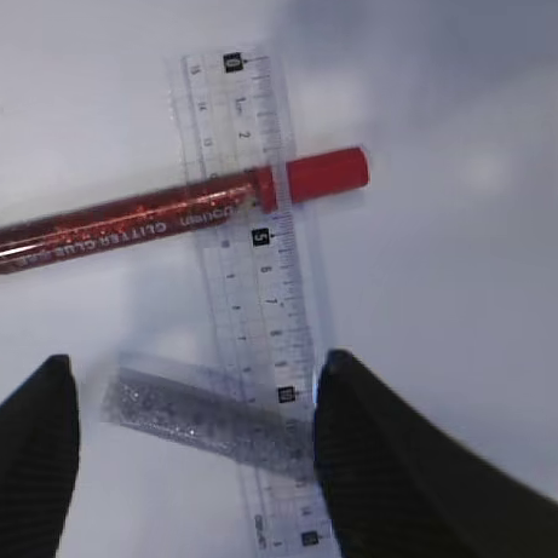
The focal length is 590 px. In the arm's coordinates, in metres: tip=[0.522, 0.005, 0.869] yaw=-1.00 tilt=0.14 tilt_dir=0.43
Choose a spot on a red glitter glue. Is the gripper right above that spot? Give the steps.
Red glitter glue: pixel (154, 216)
Where the gripper would land: (185, 255)
Error right in the image ≈ -0.009 m
Error up in the image ≈ 0.015 m
Image right, in the arm's axes = (cos(yaw), sin(yaw)) = (cos(-1.00), sin(-1.00)) = (0.540, -0.841)
Image up, in the arm's axes = (-sin(yaw), cos(yaw)) = (0.841, 0.540)
Move = error right × image right + error up × image up = -0.009 × (0.540, -0.841) + 0.015 × (0.841, 0.540) = (0.008, 0.016) m
Target = tip + move = (0.522, 0.005) + (0.008, 0.016) = (0.530, 0.021) m
Length of the move = √(0.008² + 0.016²) = 0.018 m
Lined up (within 0.02 m)? 0.018 < 0.02, so yes
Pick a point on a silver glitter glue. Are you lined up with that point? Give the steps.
Silver glitter glue: pixel (203, 419)
Where the gripper would land: (185, 255)
Error right in the image ≈ 0.006 m
Error up in the image ≈ -0.050 m
Image right, in the arm's axes = (cos(yaw), sin(yaw)) = (cos(-1.00), sin(-1.00)) = (0.540, -0.841)
Image up, in the arm's axes = (-sin(yaw), cos(yaw)) = (0.841, 0.540)
Move = error right × image right + error up × image up = 0.006 × (0.540, -0.841) + (-0.050) × (0.841, 0.540) = (-0.039, -0.032) m
Target = tip + move = (0.522, 0.005) + (-0.039, -0.032) = (0.483, -0.027) m
Length of the move = √((-0.039)² + (-0.032)²) = 0.050 m
Lined up (within 0.02 m)? 0.050 ≥ 0.02, so no
